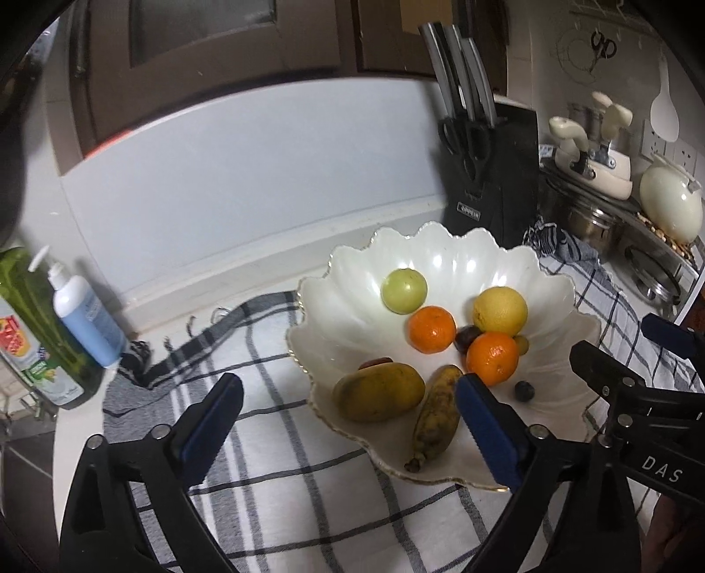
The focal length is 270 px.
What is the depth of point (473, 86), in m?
0.204
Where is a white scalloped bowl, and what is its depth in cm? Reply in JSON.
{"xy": [346, 329], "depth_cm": 26.5}
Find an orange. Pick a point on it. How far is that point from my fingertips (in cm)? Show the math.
Where the fingertips would meet: pixel (349, 370), depth ≈ 13.1 cm
Orange: pixel (432, 325), depth ≈ 23.4 cm
Forward = object depth - fingertip depth = 23.4 - 13.1 = 10.3 cm
Right of the fingertips ≈ 7.4 cm
Down from the fingertips ≈ -1.2 cm
Distance = √(forward² + right² + down²) = √(10.3² + 7.4² + (-1.2)²) = 12.7 cm
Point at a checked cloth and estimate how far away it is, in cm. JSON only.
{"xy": [290, 496], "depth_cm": 16.7}
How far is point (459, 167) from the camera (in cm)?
31.3
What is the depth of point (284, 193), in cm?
31.2
